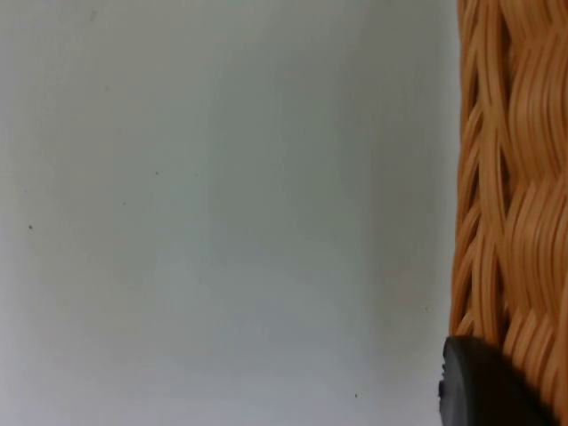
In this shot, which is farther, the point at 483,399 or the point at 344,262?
the point at 344,262

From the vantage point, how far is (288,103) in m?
0.278

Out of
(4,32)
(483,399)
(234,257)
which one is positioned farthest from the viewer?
(234,257)

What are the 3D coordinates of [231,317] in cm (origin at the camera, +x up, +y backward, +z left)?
(-5.2, -26.9, 2.6)

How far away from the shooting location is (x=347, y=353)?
296 mm

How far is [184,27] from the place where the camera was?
0.257 metres

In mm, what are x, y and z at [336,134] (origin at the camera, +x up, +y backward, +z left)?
(41, -289, -28)

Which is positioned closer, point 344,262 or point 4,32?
point 4,32

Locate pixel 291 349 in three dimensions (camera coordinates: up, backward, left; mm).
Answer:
(-71, -283, -4)

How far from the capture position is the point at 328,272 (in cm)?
29.0

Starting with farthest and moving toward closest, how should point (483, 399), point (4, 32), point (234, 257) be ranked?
point (234, 257), point (4, 32), point (483, 399)

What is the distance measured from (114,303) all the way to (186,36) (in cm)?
12.7

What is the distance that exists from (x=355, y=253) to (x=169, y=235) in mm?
101

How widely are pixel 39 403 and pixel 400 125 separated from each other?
0.225m

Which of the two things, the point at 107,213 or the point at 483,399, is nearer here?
the point at 483,399

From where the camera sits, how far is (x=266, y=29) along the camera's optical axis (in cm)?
27.2

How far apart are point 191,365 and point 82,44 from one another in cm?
15.4

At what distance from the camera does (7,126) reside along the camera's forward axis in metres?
0.229

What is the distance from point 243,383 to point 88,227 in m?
0.108

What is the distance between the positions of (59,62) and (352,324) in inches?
7.57

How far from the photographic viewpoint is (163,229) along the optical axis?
10.04 inches

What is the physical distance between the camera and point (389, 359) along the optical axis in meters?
0.307

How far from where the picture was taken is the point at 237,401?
272 millimetres
